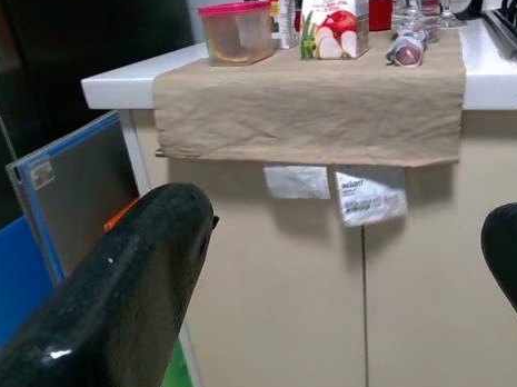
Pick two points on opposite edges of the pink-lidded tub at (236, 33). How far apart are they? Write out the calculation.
Actual size ≈ 8.2 cm
Edges: (206, 38), (272, 29)
Apparent size = √((272 - 206)² + (38 - 29)²) = 67 px
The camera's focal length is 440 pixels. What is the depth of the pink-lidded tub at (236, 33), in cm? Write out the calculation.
Distance = focal length · actual size / apparent size = 440 · 8.2 / 67 = 53.9 cm
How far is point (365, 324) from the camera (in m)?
0.586
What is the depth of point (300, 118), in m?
0.453
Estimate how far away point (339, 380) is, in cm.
64.0
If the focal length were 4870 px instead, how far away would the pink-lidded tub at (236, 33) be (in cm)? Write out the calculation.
Distance = focal length · actual size / apparent size = 4870 · 8.2 / 67 = 596.0 cm
